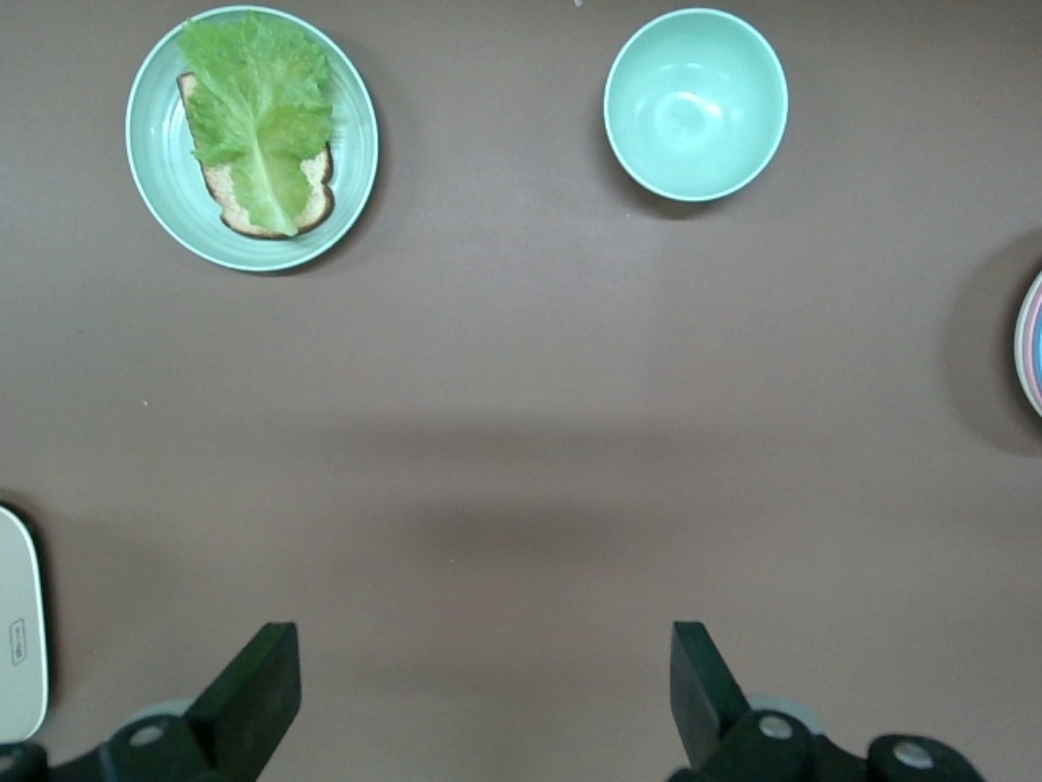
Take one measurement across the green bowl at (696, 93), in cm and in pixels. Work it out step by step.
Real span ~ 13.3 cm
Edges: (604, 105), (787, 105)
Span in the image = 787 - 604 = 183 px
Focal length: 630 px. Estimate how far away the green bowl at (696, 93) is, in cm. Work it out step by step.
Depth = focal length * real span / span in the image = 630 * 13.3 / 183 = 45.8 cm
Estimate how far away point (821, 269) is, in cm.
52.4
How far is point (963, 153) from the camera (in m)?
0.510
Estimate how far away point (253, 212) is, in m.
0.485
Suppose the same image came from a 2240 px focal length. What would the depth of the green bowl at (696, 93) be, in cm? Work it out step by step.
Depth = focal length * real span / span in the image = 2240 * 13.3 / 183 = 162.8 cm
